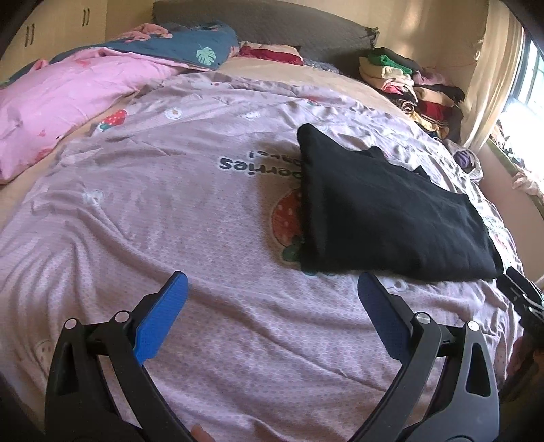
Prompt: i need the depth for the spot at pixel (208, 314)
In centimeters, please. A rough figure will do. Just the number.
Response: 13

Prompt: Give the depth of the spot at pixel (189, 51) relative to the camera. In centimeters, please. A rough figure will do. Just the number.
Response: 59

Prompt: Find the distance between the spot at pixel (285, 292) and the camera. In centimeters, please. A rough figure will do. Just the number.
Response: 16

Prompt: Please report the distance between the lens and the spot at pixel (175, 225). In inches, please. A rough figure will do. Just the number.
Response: 7

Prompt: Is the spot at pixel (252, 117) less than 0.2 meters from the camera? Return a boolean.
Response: false

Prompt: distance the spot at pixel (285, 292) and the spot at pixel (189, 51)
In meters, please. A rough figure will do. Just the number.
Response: 0.91

